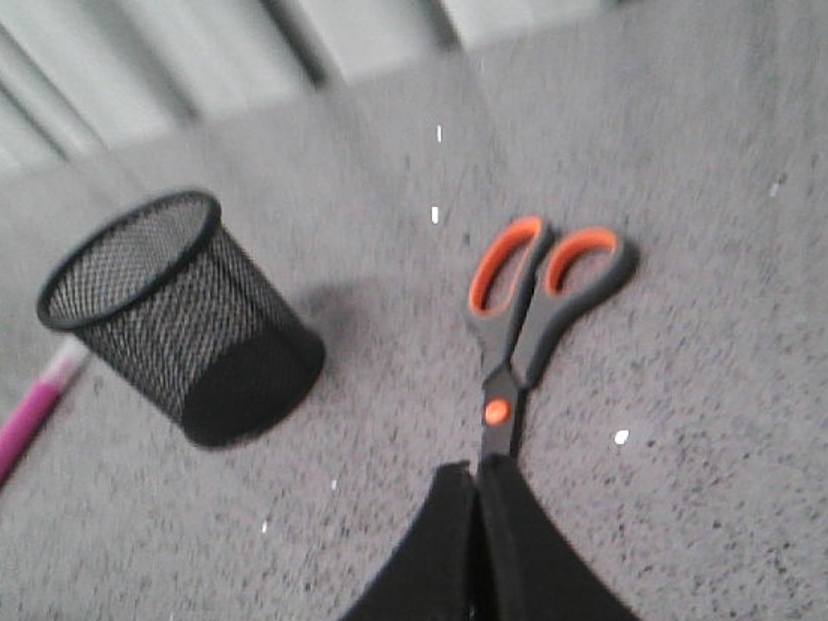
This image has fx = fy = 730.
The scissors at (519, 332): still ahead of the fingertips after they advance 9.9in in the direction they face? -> No.
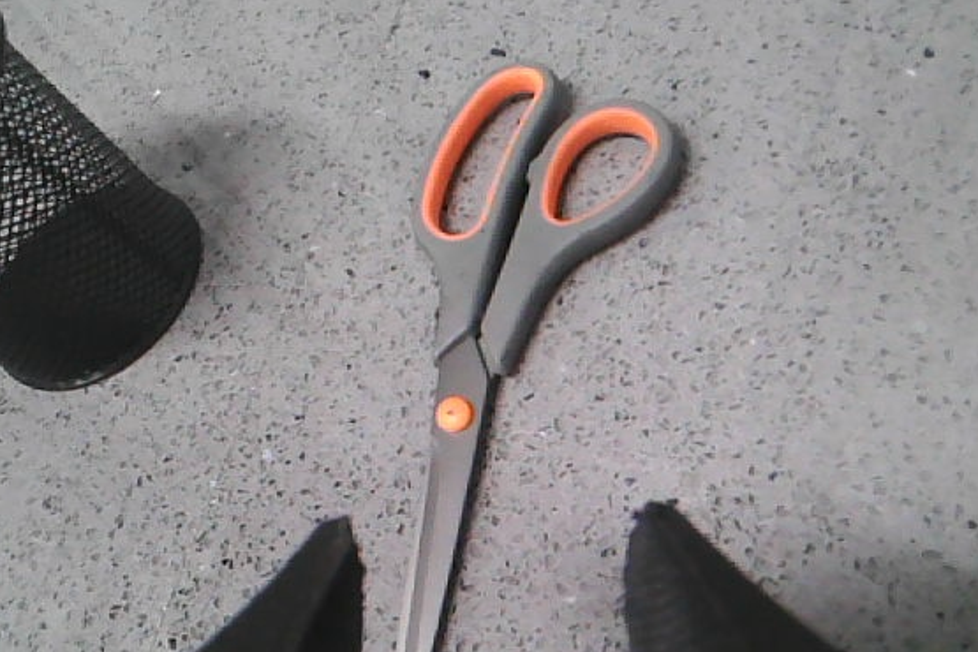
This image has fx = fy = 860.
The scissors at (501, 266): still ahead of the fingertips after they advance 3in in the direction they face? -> Yes.
